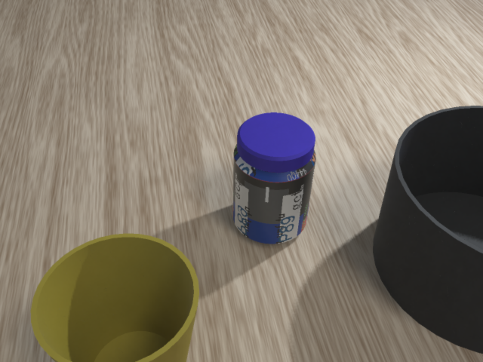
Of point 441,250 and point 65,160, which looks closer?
point 441,250

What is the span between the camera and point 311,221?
44.8 centimetres

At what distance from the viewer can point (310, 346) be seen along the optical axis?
14.18 inches

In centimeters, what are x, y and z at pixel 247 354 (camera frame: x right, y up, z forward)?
(0.4, -11.9, 35.5)

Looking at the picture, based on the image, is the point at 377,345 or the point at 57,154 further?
the point at 57,154

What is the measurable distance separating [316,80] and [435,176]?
0.21m

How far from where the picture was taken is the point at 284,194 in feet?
1.26

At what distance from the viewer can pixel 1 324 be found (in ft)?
1.21

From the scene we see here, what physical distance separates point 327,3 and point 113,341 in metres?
0.61

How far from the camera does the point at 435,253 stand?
0.33 metres

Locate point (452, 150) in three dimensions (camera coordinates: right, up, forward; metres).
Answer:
(0.180, 0.026, 0.440)

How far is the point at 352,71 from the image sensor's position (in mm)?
635

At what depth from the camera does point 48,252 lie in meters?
0.42

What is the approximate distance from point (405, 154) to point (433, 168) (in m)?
0.06

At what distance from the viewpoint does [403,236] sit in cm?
35.5

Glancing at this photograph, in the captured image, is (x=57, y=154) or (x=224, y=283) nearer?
(x=224, y=283)

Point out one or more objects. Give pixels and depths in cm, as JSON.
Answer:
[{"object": "jar", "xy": [272, 176], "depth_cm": 37.4}]

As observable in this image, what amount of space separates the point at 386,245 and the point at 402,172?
0.241ft
